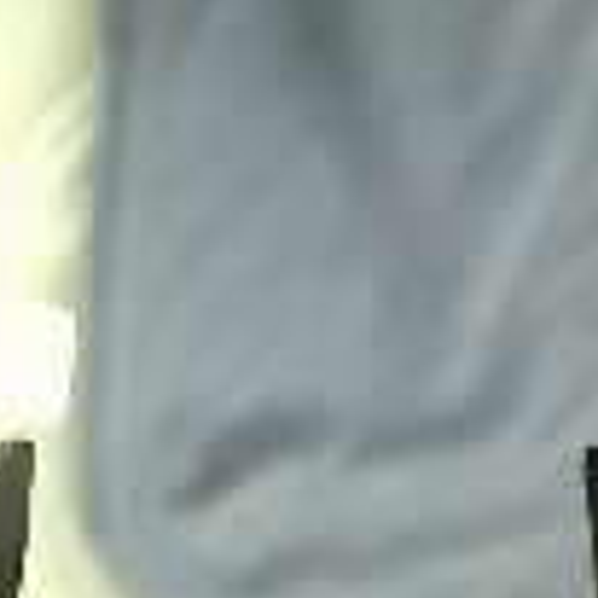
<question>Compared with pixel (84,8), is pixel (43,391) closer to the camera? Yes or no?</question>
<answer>no</answer>
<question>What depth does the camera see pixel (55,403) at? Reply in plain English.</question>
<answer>Looking through the camera, pixel (55,403) is about 252 millimetres away.</answer>
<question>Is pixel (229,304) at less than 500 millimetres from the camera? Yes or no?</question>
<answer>yes</answer>
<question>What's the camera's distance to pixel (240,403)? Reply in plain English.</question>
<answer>From the viewpoint of this photo, pixel (240,403) is 274 millimetres away.</answer>
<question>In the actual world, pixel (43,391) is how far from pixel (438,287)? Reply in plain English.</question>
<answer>From pixel (43,391) to pixel (438,287) it is 81 millimetres.</answer>
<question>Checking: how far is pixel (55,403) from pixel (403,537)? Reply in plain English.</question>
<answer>The real-world distance between pixel (55,403) and pixel (403,537) is approximately 105 millimetres.</answer>
